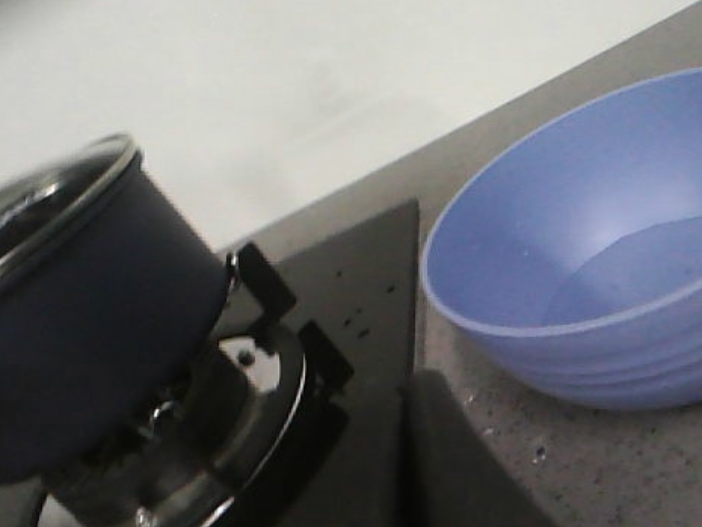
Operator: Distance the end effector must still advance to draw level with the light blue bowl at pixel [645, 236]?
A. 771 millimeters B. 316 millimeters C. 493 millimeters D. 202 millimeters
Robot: D
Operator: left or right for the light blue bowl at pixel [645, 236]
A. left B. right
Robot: B
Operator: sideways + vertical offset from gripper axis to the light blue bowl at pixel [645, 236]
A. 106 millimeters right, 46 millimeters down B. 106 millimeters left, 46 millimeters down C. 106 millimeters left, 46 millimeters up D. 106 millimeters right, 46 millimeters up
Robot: A
